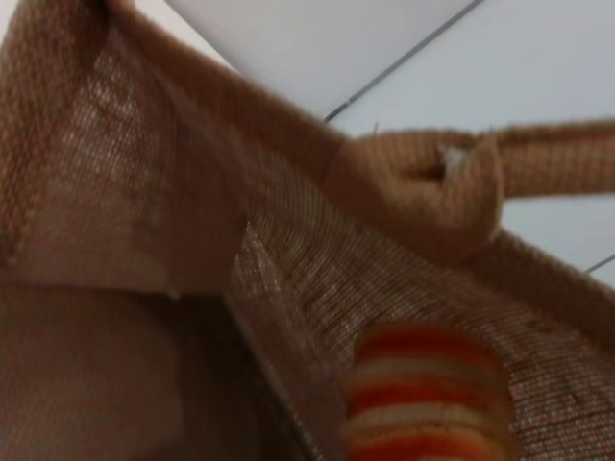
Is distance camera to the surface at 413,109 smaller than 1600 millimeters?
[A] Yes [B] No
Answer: [A]
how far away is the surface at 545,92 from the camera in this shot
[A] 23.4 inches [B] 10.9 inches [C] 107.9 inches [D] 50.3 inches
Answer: [A]
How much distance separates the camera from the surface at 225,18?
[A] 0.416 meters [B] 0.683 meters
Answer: [B]
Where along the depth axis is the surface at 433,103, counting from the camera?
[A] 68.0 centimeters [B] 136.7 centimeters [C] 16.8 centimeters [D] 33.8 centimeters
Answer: [A]
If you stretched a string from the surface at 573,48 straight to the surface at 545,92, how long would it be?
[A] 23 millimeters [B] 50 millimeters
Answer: [B]
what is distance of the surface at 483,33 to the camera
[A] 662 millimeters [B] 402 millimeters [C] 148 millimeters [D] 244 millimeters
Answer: [A]
